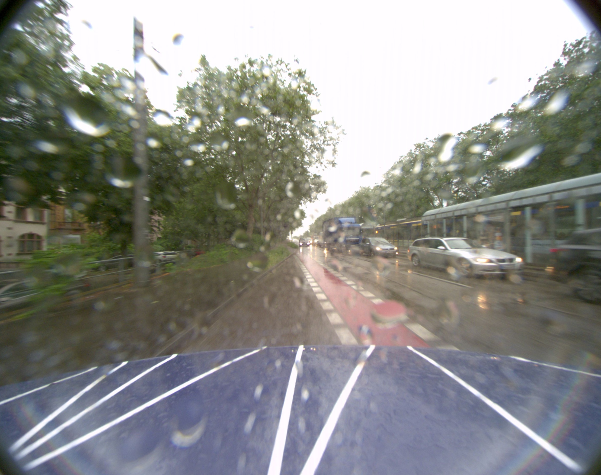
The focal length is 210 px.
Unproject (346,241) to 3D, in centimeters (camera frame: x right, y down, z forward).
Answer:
(463, 12, 2162)

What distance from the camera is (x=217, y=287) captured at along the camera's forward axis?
280 inches

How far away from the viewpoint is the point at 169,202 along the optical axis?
1956 centimetres

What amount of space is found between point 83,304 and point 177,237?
27.3 meters

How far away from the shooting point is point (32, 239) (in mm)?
23602

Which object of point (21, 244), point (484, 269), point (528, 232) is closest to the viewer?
point (484, 269)

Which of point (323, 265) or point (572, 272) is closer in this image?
point (572, 272)

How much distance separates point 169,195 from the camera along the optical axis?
21201mm

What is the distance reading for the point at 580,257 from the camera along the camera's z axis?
176 inches

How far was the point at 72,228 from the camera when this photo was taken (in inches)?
1038

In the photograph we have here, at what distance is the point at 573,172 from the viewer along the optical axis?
24996mm

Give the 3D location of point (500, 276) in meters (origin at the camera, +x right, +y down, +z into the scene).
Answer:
(6.24, 1.15, 6.64)

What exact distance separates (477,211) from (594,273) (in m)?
6.55

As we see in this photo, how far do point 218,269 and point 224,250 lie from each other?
273 centimetres

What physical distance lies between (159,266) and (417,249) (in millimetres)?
11714

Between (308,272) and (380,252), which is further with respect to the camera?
(380,252)

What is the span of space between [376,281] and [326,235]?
21.3m

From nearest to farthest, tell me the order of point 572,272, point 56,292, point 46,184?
point 56,292 → point 572,272 → point 46,184

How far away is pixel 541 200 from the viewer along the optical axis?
744cm

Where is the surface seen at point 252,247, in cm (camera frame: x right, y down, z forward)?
(-484, 72, 2062)

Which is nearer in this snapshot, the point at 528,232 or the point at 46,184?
the point at 528,232

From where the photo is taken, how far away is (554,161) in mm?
34098

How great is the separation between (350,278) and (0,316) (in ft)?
33.6
